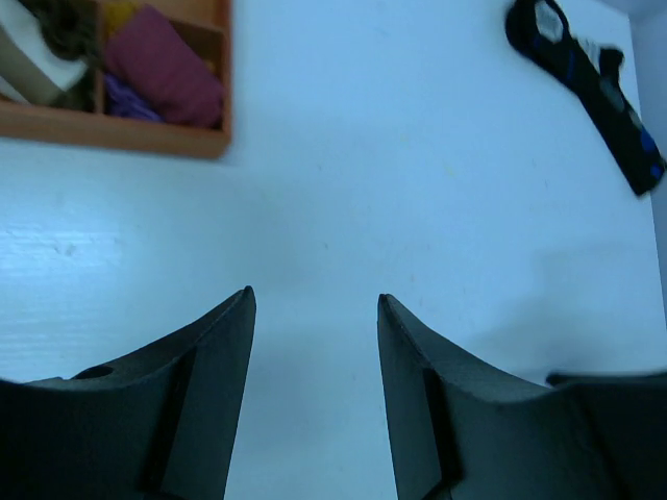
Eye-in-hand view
Prompt: need to line the fingers up with the orange tray at column 116, row 136, which way, left or right?
Response: Left.

Prompt: Along the approach vector, what's the offset from the TCP to the orange tray at column 116, row 136? Roughly is fine.
Response: Around 165 mm.

